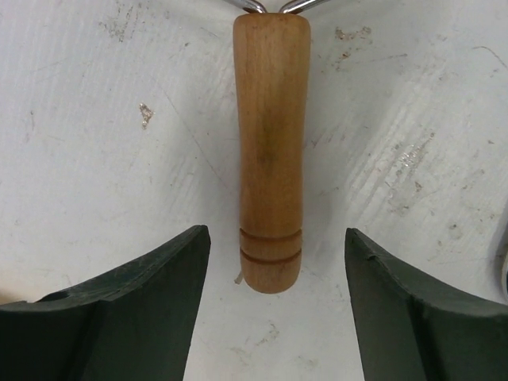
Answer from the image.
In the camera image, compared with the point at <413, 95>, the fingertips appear lower.
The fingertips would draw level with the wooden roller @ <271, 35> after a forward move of 1.4 in.
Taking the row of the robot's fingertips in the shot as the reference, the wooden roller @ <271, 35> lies above it.
